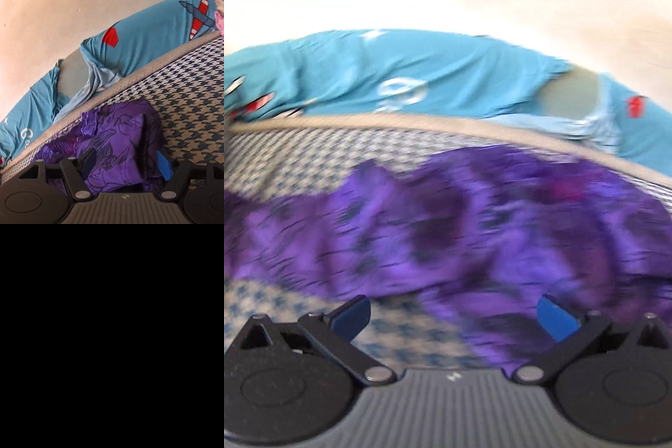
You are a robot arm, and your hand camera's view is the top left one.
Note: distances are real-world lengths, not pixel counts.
Euclidean the spot at pixel <68, 28>–the spot at pixel <152, 210>: 543 millimetres
relative depth the spot at pixel <205, 56> wrt the spot at pixel <152, 210>: 235 millimetres
distance camera to the spot at pixel <68, 28>: 440 millimetres
the spot at pixel <190, 68> observed depth: 290 millimetres
the spot at pixel <42, 191> / the spot at pixel <178, 61> distance: 392 millimetres
the spot at pixel <178, 61> camera depth: 341 millimetres
